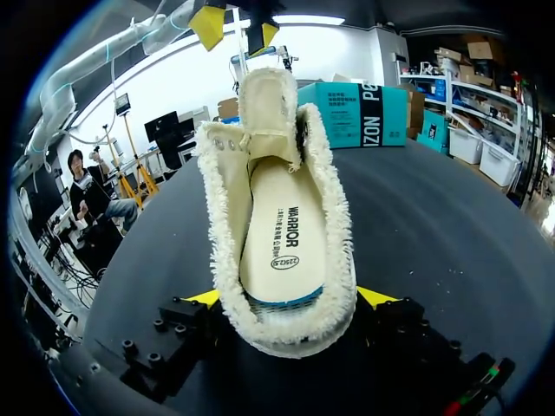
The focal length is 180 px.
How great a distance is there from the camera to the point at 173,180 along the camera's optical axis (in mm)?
357

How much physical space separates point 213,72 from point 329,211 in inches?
132.35

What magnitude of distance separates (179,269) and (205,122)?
0.416 ft

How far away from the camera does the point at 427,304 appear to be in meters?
0.09

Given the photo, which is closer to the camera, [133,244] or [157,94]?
[133,244]

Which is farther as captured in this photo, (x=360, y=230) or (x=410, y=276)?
(x=360, y=230)

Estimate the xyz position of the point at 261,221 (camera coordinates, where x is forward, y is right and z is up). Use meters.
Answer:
(0.137, -0.021, 0.000)

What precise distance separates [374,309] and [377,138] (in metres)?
0.39

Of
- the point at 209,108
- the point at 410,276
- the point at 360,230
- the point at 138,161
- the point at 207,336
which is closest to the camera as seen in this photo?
the point at 207,336

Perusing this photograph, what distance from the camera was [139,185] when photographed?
2153 mm

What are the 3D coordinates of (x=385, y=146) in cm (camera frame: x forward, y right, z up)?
(36.3, 22.6, 17.5)

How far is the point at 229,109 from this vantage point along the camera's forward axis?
1.44m

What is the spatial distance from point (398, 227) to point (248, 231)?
0.442 feet

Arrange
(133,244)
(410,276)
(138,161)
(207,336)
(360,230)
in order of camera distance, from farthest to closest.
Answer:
(138,161) > (133,244) > (360,230) > (410,276) > (207,336)

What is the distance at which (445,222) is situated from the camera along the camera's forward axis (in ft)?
0.47

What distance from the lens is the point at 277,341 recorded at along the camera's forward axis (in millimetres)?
56

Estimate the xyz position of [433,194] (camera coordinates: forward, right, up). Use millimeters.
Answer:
(188, 193, 36)

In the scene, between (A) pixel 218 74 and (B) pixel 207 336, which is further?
(A) pixel 218 74

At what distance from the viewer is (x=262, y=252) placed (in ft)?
0.38

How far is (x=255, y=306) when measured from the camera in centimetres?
8.2

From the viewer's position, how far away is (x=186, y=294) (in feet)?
0.39

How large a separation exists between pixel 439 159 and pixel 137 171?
327.6cm

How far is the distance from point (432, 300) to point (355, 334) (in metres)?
0.06
